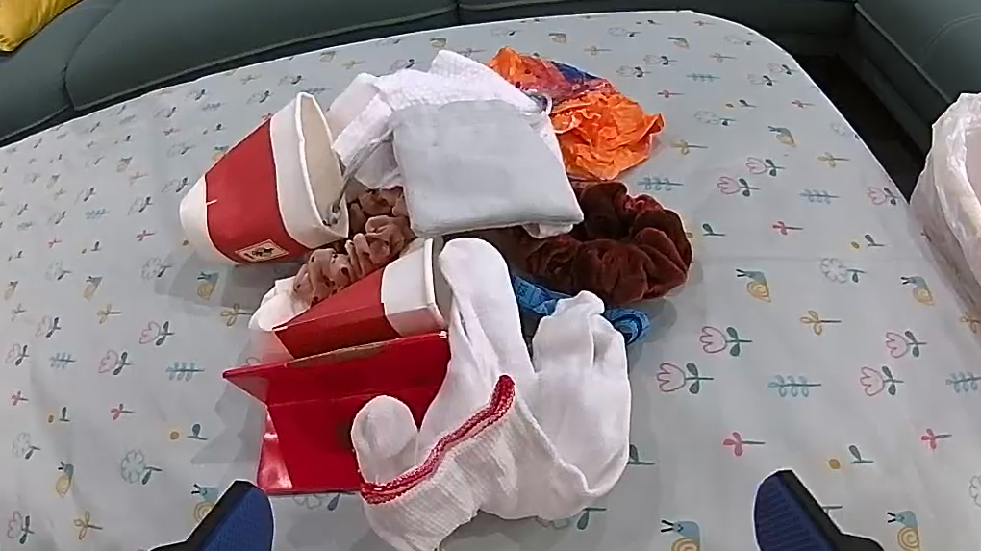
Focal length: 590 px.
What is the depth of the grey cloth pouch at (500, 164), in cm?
27.3
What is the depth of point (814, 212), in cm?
30.0
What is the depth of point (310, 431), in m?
0.235
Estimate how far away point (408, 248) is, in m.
0.253
